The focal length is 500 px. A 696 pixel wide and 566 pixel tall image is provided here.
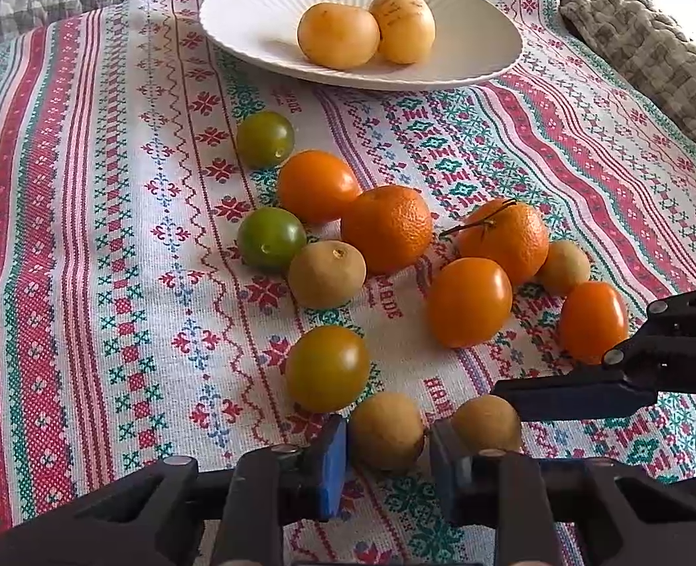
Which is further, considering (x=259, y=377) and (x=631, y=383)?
(x=259, y=377)

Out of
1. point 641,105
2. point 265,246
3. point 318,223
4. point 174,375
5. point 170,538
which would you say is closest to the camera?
point 170,538

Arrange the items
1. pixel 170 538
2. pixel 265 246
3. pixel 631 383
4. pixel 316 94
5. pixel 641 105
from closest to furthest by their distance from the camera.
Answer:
pixel 170 538 → pixel 631 383 → pixel 265 246 → pixel 316 94 → pixel 641 105

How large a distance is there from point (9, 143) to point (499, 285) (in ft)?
0.905

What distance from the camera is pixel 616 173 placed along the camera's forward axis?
273mm

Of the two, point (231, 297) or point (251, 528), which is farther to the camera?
point (231, 297)

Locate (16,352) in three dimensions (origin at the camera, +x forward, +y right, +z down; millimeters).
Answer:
(165, -134, 25)

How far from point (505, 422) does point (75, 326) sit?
6.41 inches

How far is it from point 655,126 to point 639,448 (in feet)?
0.907

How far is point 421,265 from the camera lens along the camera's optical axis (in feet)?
0.693

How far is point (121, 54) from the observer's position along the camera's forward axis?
292 mm

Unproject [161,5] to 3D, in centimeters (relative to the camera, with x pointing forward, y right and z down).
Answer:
(34.0, -15.6, -22.8)

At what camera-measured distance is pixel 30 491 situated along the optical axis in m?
0.137

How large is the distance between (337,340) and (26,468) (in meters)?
0.124

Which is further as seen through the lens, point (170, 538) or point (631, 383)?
point (631, 383)

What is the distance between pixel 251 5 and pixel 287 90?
9.1cm

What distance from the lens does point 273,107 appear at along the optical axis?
10.46 inches

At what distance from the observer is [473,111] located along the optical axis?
28.9 cm

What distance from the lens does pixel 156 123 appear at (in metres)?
0.254

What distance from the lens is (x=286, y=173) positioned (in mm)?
216

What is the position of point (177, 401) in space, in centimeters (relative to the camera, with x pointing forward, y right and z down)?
(16.2, -6.0, 4.0)

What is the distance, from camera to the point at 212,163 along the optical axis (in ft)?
0.806

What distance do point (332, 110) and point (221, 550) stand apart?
0.246 metres
